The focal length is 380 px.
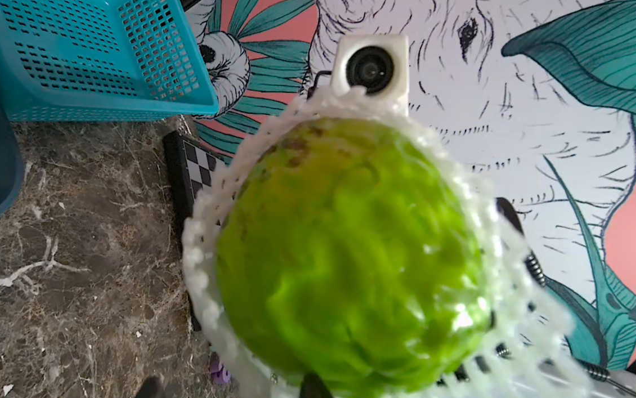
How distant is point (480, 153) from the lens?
0.675 metres

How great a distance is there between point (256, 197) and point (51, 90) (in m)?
0.258

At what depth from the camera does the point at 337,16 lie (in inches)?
27.20

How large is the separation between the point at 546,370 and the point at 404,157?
5.2 centimetres

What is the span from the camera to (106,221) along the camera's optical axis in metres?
0.399

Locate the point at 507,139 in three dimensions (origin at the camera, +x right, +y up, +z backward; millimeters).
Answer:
(280, 89, -665)

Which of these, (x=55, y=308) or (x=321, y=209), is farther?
(x=55, y=308)

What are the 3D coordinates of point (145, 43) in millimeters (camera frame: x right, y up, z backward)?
(-271, 230, -543)

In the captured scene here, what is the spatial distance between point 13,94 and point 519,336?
32.3 cm

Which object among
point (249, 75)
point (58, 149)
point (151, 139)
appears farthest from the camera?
point (249, 75)

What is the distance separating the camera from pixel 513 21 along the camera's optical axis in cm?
64.3

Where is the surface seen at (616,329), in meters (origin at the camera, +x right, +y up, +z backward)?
(0.415, -0.174, -0.676)

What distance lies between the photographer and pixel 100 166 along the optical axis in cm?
41.5

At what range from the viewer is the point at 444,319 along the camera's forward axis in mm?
88

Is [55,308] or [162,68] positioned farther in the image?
[162,68]

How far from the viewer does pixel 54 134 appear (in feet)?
1.189

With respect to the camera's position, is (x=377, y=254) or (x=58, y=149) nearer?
(x=377, y=254)

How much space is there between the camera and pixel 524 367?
0.096 m

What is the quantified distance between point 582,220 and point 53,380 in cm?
71.3

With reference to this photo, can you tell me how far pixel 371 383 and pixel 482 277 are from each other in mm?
33

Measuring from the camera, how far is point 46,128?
1.166 feet

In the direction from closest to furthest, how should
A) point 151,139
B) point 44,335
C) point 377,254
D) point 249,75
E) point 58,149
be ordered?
point 377,254 < point 44,335 < point 58,149 < point 151,139 < point 249,75

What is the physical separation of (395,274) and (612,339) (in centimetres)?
73.6
